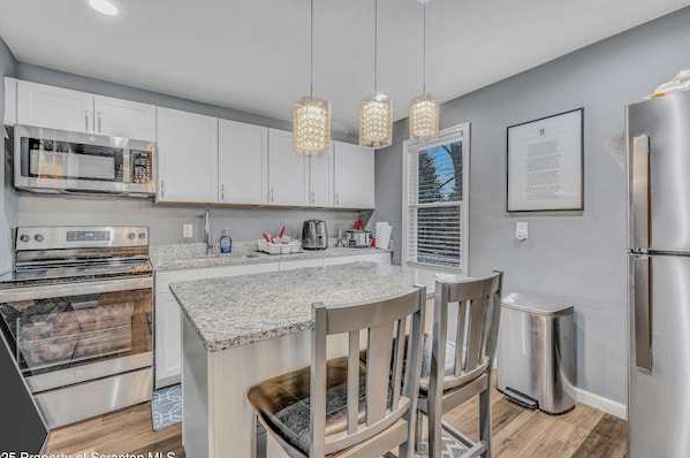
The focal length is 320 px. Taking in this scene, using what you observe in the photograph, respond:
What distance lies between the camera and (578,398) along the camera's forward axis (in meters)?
2.25

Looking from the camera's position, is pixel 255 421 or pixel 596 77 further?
pixel 596 77

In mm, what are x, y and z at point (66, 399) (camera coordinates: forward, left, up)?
(1999, 1753, -1076)

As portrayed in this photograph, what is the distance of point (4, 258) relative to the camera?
2.12 meters

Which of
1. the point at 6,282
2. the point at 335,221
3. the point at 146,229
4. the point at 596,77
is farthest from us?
the point at 335,221

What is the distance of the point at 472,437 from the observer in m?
1.88

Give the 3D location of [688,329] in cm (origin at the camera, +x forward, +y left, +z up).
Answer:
(126, -134, -39)

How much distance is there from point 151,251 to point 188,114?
4.14 ft

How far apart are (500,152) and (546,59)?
710 mm

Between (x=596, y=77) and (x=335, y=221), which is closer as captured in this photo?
(x=596, y=77)

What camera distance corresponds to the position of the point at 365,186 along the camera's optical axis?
4043 mm

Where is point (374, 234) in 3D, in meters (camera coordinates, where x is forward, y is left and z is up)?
(4.06, -0.37, -0.07)

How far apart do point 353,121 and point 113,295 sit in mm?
2856

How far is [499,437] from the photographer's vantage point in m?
1.87

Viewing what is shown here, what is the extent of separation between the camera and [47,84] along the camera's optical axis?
2.46m

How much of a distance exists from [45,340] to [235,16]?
2.28 meters

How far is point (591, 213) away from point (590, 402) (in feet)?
4.23

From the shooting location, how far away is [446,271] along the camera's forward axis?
3.22m

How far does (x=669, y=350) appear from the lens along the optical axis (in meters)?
1.29

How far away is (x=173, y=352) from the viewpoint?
248 cm

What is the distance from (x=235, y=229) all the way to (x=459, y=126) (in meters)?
2.45

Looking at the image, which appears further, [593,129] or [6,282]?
[593,129]

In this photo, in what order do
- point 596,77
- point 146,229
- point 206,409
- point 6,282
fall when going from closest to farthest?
point 206,409 → point 6,282 → point 596,77 → point 146,229
